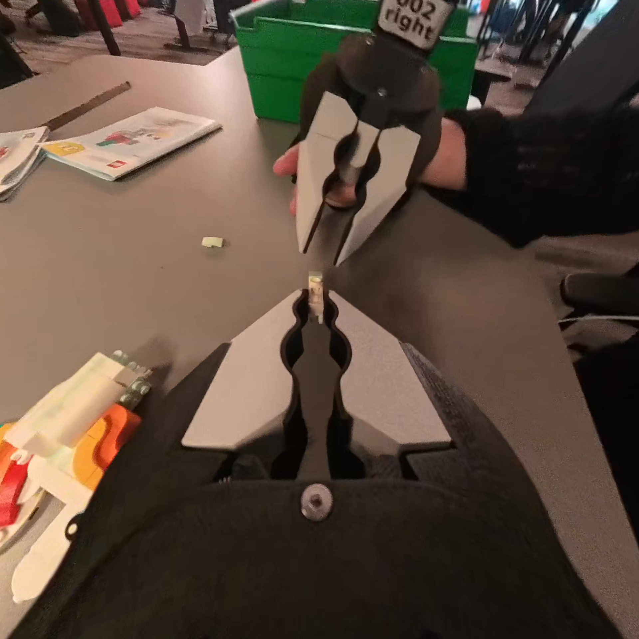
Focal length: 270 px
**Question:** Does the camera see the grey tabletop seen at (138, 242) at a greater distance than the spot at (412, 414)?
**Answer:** yes

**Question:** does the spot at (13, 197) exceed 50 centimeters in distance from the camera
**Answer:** no

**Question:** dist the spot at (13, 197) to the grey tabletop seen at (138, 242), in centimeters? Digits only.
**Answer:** 16

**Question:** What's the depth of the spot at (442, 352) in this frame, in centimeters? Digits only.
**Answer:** 19

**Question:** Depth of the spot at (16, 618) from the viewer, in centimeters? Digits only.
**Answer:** 11

